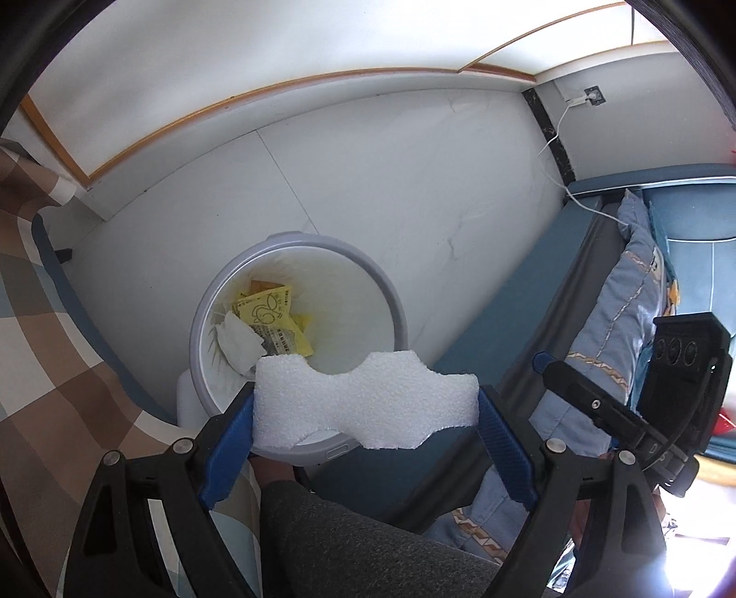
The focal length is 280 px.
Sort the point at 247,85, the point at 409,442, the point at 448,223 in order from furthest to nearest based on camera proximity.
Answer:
the point at 448,223
the point at 247,85
the point at 409,442

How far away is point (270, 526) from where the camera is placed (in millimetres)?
202

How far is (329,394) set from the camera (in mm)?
101

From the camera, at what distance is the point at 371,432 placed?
9.7cm

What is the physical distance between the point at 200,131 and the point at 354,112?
1.135 feet

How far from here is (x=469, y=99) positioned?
2.274ft

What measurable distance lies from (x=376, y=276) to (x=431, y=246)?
374mm

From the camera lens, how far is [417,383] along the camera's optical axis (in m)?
0.104

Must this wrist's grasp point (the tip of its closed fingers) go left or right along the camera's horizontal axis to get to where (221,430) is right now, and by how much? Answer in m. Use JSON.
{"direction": "left", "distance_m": 0.044}

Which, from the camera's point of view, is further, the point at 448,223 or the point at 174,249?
the point at 448,223

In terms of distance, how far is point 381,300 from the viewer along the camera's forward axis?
0.924ft

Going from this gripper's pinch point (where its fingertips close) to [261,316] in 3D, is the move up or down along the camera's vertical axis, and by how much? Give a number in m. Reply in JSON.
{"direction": "up", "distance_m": 0.032}

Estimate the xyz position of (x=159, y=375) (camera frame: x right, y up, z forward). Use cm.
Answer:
(-32.3, -9.5, 35.1)

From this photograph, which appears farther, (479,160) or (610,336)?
(479,160)

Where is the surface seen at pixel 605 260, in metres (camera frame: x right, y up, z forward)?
(0.528, 0.120, 0.455)

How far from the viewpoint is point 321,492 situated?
0.377m

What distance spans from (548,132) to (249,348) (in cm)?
145.7

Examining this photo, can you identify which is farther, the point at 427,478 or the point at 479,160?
the point at 479,160

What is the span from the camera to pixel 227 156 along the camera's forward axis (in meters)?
0.388

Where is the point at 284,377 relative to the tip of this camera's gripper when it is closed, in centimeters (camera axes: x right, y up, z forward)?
(-3.1, 1.1, -2.8)

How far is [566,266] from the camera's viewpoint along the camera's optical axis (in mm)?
508

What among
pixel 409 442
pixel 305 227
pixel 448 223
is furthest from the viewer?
pixel 448 223

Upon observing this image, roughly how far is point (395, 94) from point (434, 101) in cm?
14.0

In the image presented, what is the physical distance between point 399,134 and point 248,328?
1.733ft

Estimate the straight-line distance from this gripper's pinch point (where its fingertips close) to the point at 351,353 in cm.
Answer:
20.9

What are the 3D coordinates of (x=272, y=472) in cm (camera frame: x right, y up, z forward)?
(-11.6, -19.4, 29.7)

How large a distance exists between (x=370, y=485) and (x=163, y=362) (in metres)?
0.358
